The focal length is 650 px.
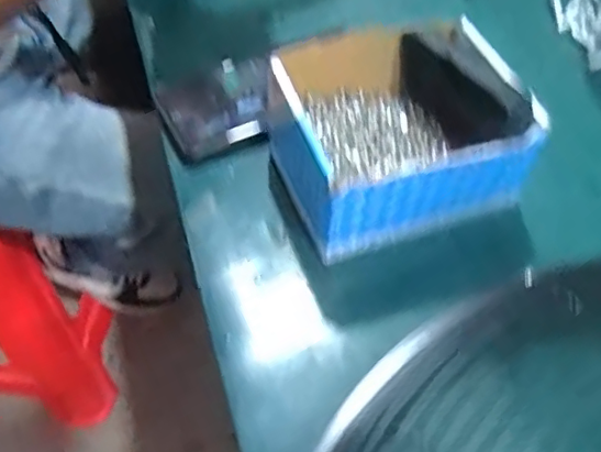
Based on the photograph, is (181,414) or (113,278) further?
(181,414)

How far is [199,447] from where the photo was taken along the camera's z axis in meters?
1.099

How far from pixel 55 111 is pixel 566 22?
496 millimetres

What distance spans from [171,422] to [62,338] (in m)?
0.261

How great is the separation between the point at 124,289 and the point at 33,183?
1.367ft

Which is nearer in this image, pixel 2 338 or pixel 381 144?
pixel 381 144

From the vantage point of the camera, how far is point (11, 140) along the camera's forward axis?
0.655m

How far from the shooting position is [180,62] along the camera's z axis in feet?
1.585

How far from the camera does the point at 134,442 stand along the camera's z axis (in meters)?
1.114

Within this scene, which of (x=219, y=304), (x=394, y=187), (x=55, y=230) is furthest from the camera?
(x=55, y=230)

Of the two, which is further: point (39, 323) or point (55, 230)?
point (39, 323)

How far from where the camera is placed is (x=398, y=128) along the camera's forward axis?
0.415 meters

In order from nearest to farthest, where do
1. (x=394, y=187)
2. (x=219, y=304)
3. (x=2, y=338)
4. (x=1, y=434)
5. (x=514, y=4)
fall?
(x=394, y=187), (x=219, y=304), (x=514, y=4), (x=2, y=338), (x=1, y=434)

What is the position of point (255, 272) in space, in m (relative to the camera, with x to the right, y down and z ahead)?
(-0.027, 0.027, 0.390)

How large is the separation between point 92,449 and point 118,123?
65.9 centimetres

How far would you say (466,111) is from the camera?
474mm

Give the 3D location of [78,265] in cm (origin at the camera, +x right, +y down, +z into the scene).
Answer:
(-32.3, 5.7, 95.9)

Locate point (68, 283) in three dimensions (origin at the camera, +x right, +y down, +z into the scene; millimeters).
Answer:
(-355, 87, 1009)

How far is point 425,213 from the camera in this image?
0.378m

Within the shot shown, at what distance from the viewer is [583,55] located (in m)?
0.497

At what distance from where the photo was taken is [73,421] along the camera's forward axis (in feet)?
3.604

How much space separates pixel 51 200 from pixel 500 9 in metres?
0.465

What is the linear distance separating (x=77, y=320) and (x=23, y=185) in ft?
1.430
